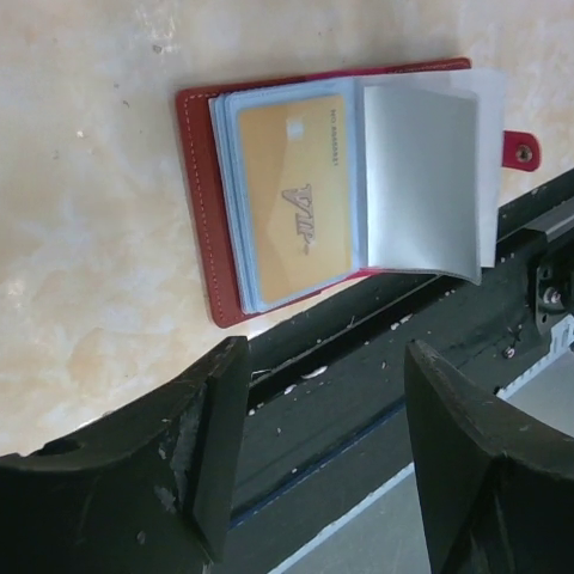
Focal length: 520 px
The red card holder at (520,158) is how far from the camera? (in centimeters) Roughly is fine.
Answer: 28 centimetres
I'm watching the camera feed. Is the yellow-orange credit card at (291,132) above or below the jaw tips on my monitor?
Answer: above
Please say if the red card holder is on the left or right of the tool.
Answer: right
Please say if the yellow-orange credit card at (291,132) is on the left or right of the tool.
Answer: left
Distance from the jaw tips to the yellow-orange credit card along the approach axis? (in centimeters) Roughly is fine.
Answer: 11 centimetres
